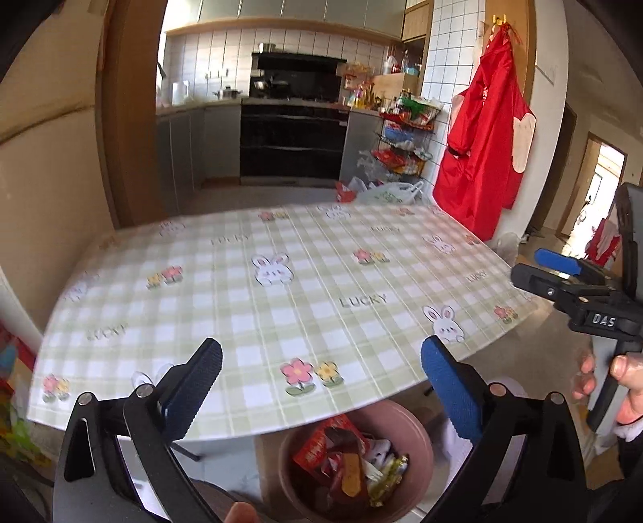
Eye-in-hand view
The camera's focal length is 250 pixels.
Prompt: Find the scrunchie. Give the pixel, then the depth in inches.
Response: no scrunchie visible

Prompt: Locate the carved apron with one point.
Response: no carved apron in this image

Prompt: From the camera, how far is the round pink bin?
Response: 13.4 in

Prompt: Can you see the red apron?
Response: yes

